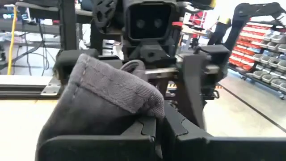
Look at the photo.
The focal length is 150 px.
- measured depth of the dark grey garment located at x=134, y=105: 3 in
- the spot at x=71, y=119 depth estimate: 3 in
- deeper object, the spot at x=139, y=20 vs the spot at x=223, y=121: the spot at x=223, y=121
- distance from camera to the spot at x=131, y=91: 3 in
- depth reading for the spot at x=26, y=98: 20 in
- the spot at x=139, y=20 / the dark grey garment located at x=134, y=105 distance: 4 in
- the spot at x=234, y=76 depth estimate: 142 in
